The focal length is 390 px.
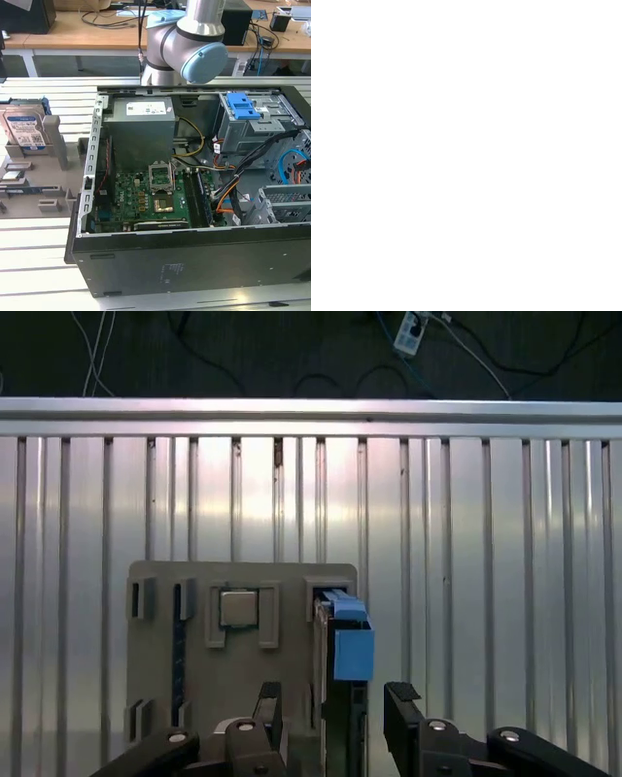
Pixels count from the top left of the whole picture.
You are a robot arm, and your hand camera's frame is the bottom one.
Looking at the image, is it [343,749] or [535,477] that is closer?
[343,749]

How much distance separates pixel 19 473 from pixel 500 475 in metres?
0.458

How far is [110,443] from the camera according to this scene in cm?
36.5

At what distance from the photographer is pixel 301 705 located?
0.347 meters

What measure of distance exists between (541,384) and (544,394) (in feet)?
0.110

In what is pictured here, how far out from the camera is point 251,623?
0.342 m

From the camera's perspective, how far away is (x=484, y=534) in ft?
1.207

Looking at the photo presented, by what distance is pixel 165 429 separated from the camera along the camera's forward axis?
36.1 centimetres

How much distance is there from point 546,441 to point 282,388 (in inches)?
38.84

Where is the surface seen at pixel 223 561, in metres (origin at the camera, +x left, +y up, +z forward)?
(0.079, -0.010, 0.358)

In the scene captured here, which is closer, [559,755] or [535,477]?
[559,755]

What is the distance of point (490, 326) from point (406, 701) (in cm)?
147.3

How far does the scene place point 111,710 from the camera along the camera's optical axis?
0.351 metres

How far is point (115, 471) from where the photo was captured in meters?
0.359

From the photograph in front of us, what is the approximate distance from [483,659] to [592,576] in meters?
0.134

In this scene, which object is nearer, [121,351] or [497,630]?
[497,630]

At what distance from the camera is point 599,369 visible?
4.131 feet

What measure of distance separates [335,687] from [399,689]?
0.216 feet

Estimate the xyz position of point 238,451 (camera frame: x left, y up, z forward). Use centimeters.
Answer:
(6.8, 9.5, 37.0)

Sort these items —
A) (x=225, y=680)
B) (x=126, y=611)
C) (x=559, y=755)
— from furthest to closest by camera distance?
1. (x=225, y=680)
2. (x=126, y=611)
3. (x=559, y=755)

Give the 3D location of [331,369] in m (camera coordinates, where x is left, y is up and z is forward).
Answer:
(-0.072, 0.574, 1.221)

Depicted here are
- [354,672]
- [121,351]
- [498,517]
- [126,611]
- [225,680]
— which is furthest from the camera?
[121,351]

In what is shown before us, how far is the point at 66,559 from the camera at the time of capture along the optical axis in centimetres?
35.7
